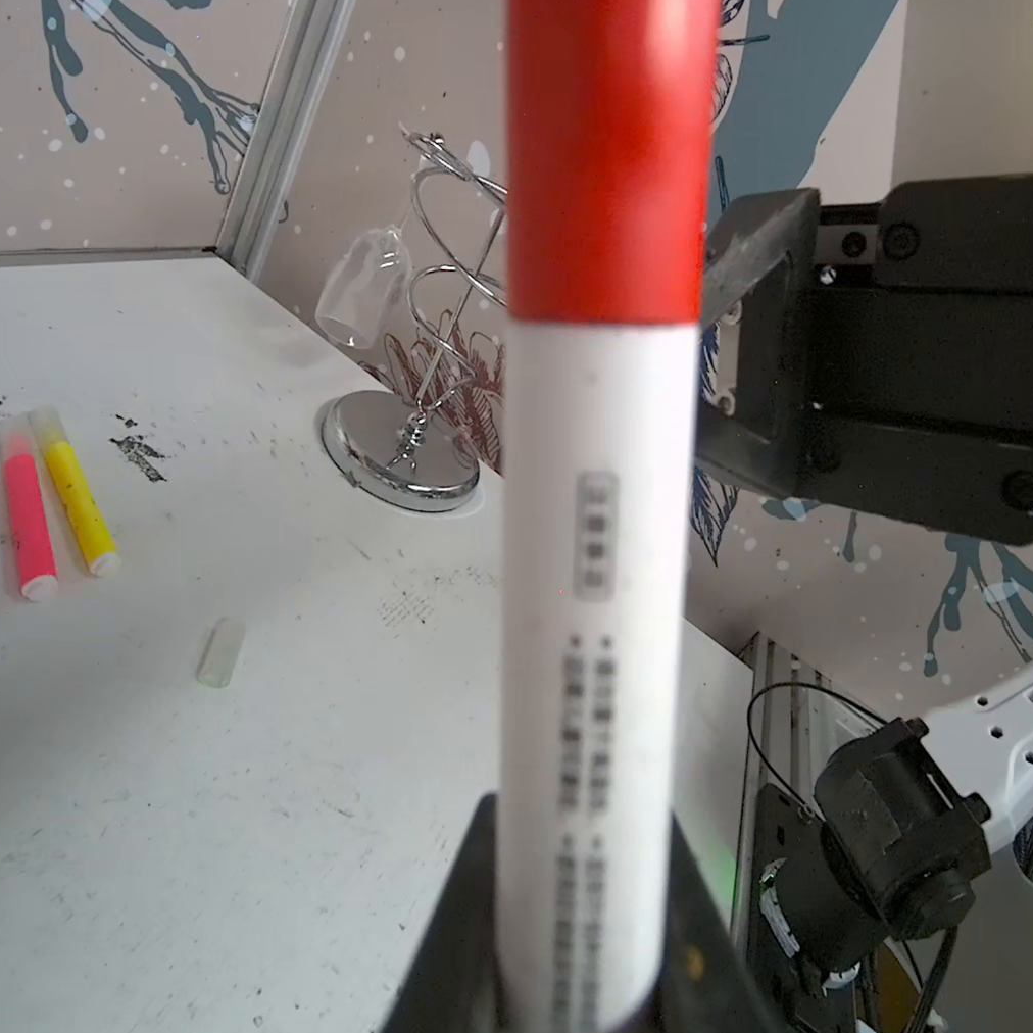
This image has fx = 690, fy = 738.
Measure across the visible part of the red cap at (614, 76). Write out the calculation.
Physical span ≈ 1.4 cm
Edges: (509, 75), (712, 78)
Span in pixels = √((712 - 509)² + (78 - 75)²) = 203 px
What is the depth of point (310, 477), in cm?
55.6
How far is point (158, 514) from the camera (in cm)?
44.3
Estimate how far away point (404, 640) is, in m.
0.471
